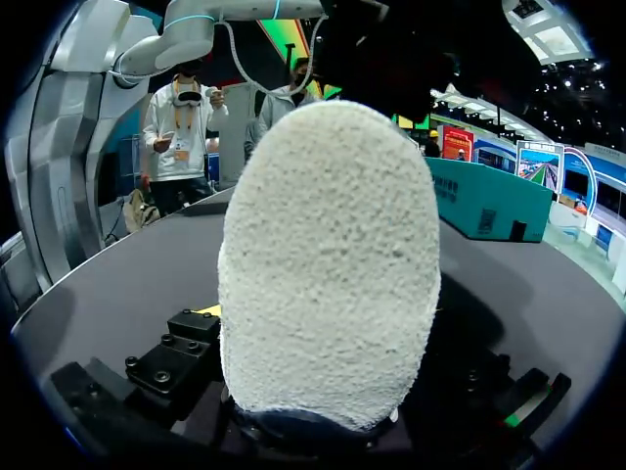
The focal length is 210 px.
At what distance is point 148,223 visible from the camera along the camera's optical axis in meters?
1.202

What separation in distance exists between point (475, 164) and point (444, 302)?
0.283 m

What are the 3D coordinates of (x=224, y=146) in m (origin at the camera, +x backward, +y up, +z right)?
(-4.719, 2.038, -2.407)

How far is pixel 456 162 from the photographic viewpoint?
1.189 ft

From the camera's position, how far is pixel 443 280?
19.8 cm

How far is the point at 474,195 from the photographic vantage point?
0.300m

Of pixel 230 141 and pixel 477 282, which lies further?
pixel 230 141

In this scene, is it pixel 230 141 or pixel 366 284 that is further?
pixel 230 141

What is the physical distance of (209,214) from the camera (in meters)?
0.387

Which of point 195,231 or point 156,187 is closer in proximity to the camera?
point 195,231

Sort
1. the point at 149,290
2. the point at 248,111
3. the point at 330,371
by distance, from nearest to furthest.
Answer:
the point at 330,371 < the point at 149,290 < the point at 248,111

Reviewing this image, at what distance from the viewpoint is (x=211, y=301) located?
15.7 centimetres

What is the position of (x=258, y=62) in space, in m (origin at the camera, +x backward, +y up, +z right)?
(-4.650, 4.913, -1.775)

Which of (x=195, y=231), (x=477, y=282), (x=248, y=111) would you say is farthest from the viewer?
(x=248, y=111)

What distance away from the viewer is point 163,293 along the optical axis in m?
0.153

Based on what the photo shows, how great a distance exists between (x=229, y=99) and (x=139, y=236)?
18.941 ft

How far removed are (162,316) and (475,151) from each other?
7.803 meters

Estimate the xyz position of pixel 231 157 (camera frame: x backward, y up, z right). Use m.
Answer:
(-4.833, 1.755, -2.223)

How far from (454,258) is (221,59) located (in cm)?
661.3

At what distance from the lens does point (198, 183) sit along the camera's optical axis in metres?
1.097

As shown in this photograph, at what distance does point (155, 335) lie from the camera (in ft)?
0.345

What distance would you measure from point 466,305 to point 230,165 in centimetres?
554.1

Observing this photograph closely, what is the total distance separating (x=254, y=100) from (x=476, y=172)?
18.828 feet
